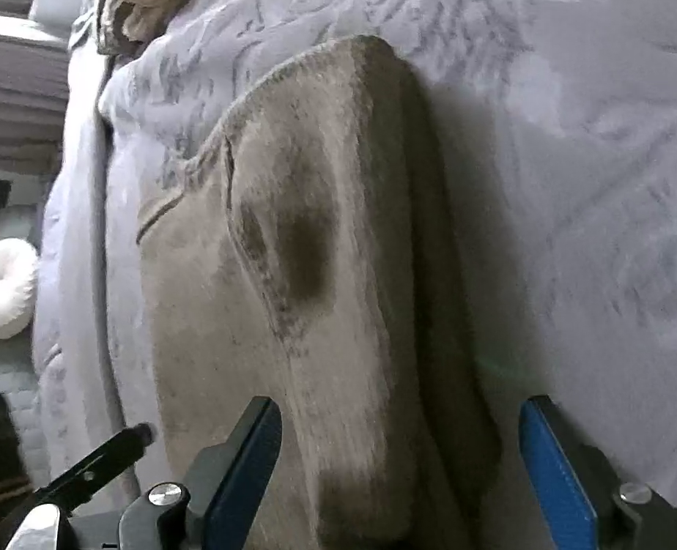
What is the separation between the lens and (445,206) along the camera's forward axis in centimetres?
13.6

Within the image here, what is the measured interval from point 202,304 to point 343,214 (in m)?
0.112

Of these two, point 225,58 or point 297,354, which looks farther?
point 225,58

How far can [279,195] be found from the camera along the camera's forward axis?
0.536 ft

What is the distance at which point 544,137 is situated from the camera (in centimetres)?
10.9

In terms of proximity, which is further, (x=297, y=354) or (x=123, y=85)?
(x=123, y=85)

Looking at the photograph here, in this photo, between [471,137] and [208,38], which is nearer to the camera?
[471,137]

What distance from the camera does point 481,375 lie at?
12.5cm

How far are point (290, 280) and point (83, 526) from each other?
0.351 feet

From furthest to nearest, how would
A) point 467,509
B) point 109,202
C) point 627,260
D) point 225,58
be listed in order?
1. point 109,202
2. point 225,58
3. point 467,509
4. point 627,260

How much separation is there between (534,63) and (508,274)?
0.062m

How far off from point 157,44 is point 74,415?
2.145ft

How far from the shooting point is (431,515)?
0.119 metres

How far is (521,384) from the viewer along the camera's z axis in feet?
0.371

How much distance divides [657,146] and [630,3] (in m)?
0.041

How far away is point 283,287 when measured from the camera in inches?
6.41

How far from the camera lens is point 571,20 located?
98mm

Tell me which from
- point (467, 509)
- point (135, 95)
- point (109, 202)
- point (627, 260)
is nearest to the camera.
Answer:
point (627, 260)

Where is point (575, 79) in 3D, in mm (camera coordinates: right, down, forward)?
(60, -52, 99)

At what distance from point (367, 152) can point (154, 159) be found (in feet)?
1.021

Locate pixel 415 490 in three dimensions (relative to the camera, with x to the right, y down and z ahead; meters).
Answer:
(0.021, 0.063, 0.120)

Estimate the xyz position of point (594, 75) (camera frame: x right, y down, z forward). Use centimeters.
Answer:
(6.4, -5.3, 9.5)

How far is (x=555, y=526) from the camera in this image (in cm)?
7.8
